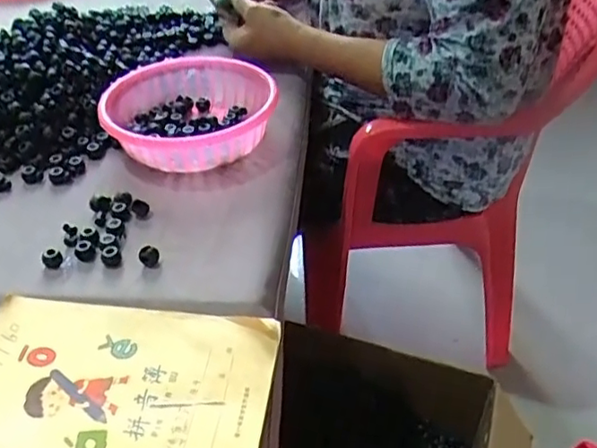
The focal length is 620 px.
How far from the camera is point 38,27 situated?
0.703m

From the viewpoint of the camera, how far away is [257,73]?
640 millimetres

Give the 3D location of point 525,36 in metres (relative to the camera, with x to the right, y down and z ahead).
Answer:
(0.234, -0.193, 0.637)

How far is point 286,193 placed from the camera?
1.863ft

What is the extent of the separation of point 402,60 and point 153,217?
329 mm

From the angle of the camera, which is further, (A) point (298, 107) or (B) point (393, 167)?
(B) point (393, 167)

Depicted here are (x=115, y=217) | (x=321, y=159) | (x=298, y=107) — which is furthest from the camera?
(x=321, y=159)

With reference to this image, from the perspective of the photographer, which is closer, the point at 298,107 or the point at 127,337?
the point at 127,337

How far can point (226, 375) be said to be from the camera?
41.6 cm

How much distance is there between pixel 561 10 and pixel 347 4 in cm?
28.2

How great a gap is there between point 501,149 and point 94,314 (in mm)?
539

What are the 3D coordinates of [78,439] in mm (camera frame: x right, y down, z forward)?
(-137, 134, 386)

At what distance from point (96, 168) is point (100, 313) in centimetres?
19.6

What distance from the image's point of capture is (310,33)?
73.4cm

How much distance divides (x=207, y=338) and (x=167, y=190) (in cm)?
18.2

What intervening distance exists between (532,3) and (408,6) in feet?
0.419

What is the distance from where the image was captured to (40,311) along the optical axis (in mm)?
458

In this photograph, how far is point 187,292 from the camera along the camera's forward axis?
1.529 feet

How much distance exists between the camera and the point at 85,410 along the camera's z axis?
0.400 m

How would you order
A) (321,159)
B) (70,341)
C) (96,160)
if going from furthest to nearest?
(321,159) > (96,160) > (70,341)

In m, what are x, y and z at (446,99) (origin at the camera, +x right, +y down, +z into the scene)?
(0.159, -0.133, 0.662)

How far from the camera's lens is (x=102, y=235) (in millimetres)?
512

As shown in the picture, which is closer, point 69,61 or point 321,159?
point 69,61
